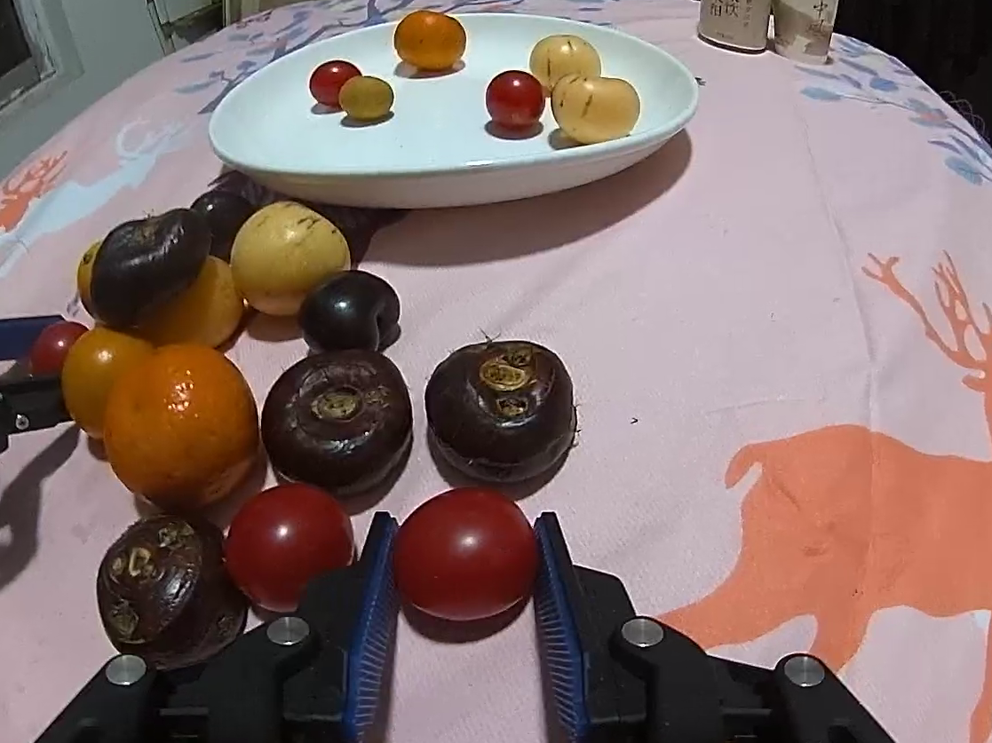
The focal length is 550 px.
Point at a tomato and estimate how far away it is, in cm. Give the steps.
Pixel: (465, 549)
Opposite edges: (465, 488), (465, 620)
Apparent size = 620 - 488 = 132 px
True size: about 2.8 cm
Distance from the camera = focal length * true size / apparent size = 550 * 2.8 / 132 = 11.7 cm
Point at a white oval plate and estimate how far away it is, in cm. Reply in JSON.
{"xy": [397, 172], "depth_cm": 17.4}
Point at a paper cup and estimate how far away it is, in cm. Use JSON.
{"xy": [806, 4], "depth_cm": 31.7}
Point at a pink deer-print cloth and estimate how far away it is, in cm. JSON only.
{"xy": [865, 416], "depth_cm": 13.8}
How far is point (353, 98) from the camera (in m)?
0.26
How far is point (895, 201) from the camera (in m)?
0.21
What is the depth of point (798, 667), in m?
0.06
